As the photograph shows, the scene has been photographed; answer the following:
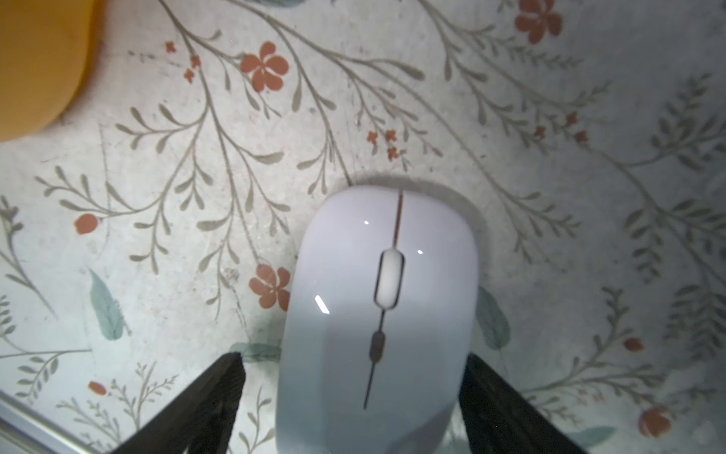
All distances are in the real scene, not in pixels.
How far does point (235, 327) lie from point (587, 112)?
0.143 meters

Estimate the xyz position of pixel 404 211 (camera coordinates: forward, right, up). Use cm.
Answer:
(7.4, 1.5, 0.3)

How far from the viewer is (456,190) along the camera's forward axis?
0.087 meters

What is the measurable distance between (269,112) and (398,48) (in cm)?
4.7

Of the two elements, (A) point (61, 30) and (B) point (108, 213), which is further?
(B) point (108, 213)

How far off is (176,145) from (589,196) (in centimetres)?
14.3

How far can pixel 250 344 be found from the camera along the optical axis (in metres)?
0.103

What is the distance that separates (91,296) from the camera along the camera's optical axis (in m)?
0.105

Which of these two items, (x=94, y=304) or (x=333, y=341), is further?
(x=94, y=304)

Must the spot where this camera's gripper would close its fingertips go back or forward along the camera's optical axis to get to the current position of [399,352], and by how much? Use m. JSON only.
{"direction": "back", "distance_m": 0.023}

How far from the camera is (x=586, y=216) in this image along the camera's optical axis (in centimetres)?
8.5

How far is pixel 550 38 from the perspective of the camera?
0.078 meters

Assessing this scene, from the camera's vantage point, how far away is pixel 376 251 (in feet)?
0.238

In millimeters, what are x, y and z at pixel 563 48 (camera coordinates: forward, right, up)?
(78, 65, 50)

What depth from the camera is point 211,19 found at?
0.274 ft

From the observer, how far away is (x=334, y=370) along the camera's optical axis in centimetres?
7.6

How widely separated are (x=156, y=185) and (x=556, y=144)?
14.0 centimetres

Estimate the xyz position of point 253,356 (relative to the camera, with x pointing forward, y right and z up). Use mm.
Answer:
(104, -40, -51)

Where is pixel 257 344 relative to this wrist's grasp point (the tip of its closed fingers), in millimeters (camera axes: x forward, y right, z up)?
(7, -39, 5)

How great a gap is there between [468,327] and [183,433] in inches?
3.09

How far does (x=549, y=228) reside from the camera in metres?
0.087

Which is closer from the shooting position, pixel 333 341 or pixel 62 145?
pixel 333 341

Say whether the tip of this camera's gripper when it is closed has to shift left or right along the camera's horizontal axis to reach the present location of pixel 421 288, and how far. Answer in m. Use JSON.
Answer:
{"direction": "right", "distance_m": 0.019}

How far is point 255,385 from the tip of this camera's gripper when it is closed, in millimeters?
44

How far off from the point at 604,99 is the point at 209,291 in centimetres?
15.0
